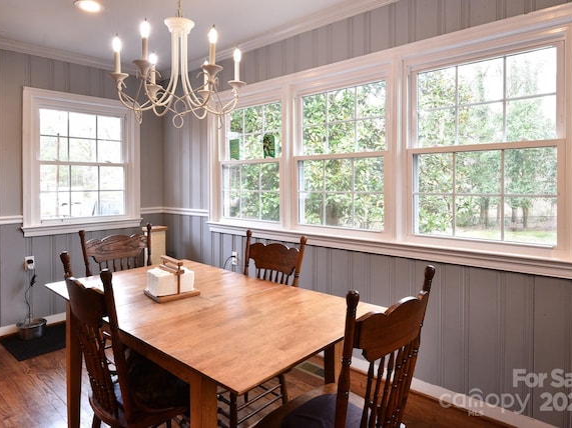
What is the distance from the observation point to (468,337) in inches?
86.9

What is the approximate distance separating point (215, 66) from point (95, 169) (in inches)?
111

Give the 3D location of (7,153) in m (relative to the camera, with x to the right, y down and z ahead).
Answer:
(-2.40, -0.52, 3.38)

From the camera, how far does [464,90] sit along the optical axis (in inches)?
88.9

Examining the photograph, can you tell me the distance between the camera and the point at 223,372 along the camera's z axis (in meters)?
1.14

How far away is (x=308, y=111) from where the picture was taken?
304 cm

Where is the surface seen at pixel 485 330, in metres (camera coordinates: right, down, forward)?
(1.12, 0.66, 2.14)

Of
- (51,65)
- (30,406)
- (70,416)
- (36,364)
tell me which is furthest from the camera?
(51,65)

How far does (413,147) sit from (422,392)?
156 cm

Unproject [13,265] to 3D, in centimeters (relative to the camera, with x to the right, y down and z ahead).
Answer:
(-240, 45, 345)

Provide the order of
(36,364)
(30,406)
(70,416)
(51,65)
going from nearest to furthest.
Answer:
(70,416) → (30,406) → (36,364) → (51,65)

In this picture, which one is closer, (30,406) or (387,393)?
(387,393)

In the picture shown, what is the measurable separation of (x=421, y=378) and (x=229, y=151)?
8.20ft

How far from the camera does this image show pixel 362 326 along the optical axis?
1.02 meters

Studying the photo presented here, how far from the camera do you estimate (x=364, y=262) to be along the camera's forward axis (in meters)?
2.65

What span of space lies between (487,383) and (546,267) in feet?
2.46

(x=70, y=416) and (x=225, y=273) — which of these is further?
(x=225, y=273)

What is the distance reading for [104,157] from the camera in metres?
4.00

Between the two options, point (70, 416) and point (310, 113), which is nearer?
point (70, 416)

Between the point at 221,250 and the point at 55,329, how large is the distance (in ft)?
5.43

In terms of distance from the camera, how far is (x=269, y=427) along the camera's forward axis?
135cm

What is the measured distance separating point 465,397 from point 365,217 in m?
1.26

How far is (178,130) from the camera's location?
418cm
